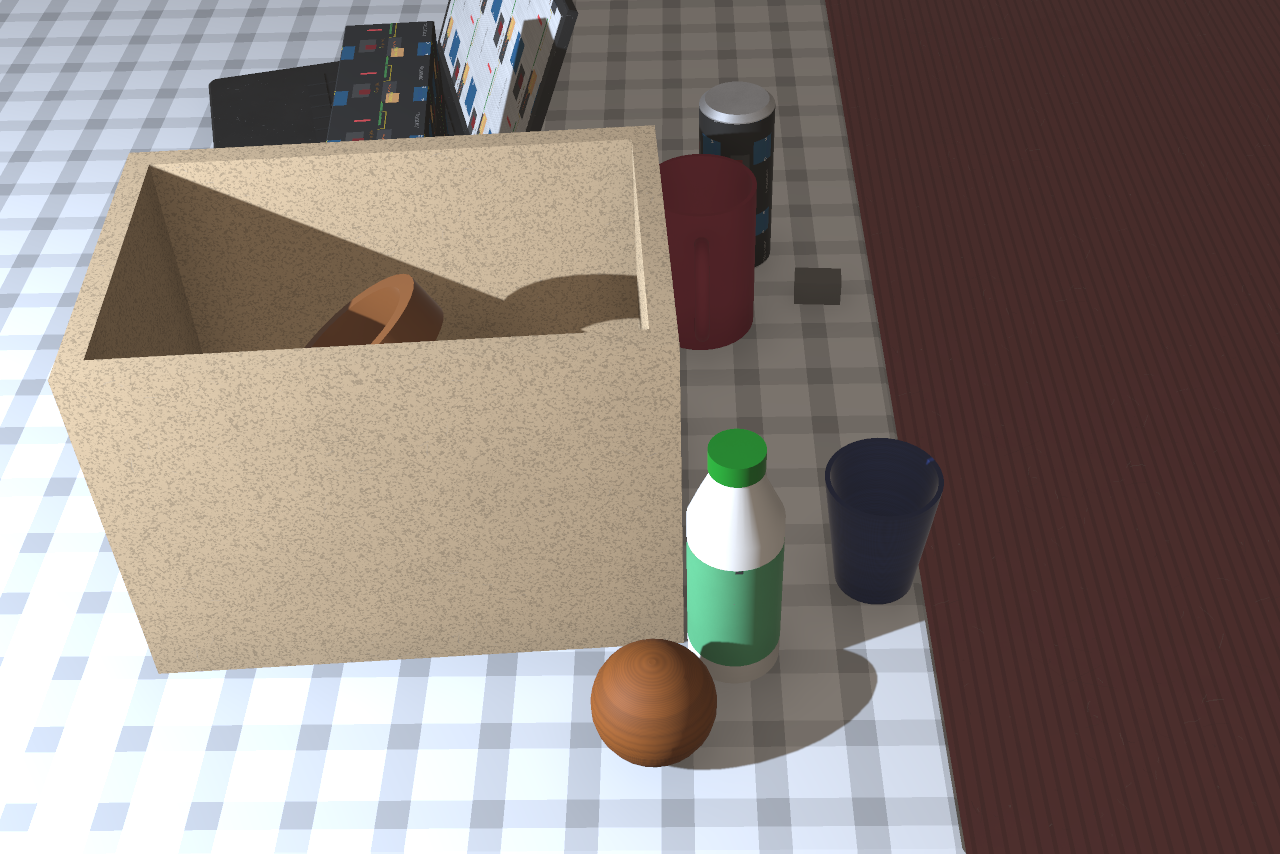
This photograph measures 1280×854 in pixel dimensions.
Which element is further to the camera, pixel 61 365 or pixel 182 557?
pixel 182 557

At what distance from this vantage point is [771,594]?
0.82 metres

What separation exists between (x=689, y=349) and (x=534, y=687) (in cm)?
30.9

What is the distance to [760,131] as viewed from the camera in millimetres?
1063

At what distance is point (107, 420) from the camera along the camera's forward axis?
748 millimetres

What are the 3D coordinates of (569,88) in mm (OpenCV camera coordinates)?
(-62, -296, 1349)

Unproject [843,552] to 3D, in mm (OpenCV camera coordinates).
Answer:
(116, 72, 879)

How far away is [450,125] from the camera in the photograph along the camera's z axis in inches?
50.55

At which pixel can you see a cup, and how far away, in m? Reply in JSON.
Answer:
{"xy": [875, 541], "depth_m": 0.855}

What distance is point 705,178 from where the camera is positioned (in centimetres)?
106.7

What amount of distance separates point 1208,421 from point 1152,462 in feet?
0.37

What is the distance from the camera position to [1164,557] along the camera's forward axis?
68.90 inches

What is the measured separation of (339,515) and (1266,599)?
1.24 meters

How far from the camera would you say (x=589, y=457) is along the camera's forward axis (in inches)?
30.78

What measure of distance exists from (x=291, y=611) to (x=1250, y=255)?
172.0 centimetres

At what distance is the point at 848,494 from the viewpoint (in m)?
0.90

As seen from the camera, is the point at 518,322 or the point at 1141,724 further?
the point at 1141,724

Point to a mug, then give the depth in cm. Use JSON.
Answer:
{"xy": [710, 247], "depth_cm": 101.9}

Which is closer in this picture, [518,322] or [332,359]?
[332,359]
